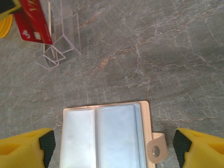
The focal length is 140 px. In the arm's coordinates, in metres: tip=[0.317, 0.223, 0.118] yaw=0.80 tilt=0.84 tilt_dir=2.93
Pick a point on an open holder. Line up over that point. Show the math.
Open holder: pixel (105, 137)
Where the gripper would land: (153, 124)
Offset right in the image ~ -0.069 m
Offset up in the image ~ -0.020 m
Image right, in the arm's axes = (cos(yaw), sin(yaw)) = (cos(0.80), sin(0.80)) = (0.697, 0.717)
Image up, in the arm's axes = (-sin(yaw), cos(yaw)) = (-0.717, 0.697)
Move = offset right * image right + offset up * image up = -0.069 * (0.697, 0.717) + (-0.020) * (-0.717, 0.697) = (-0.034, -0.063) m
Target = tip + move = (0.317, 0.223) + (-0.034, -0.063) = (0.283, 0.160) m
Length of the move = sqrt((-0.034)**2 + (-0.063)**2) = 0.072 m
Lined up before the move (within 0.02 m)? 0.072 >= 0.02, so no
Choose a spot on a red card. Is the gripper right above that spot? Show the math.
Red card: pixel (35, 21)
Where the gripper would land: (153, 124)
Offset right in the image ~ -0.141 m
Offset up in the image ~ 0.149 m
Image right, in the arm's axes = (cos(yaw), sin(yaw)) = (cos(0.80), sin(0.80)) = (0.697, 0.717)
Image up, in the arm's axes = (-sin(yaw), cos(yaw)) = (-0.717, 0.697)
Move = offset right * image right + offset up * image up = -0.141 * (0.697, 0.717) + 0.149 * (-0.717, 0.697) = (-0.205, 0.003) m
Target = tip + move = (0.317, 0.223) + (-0.205, 0.003) = (0.112, 0.226) m
Length of the move = sqrt((-0.205)**2 + 0.003**2) = 0.205 m
Lined up (within 0.02 m)? 0.205 >= 0.02, so no
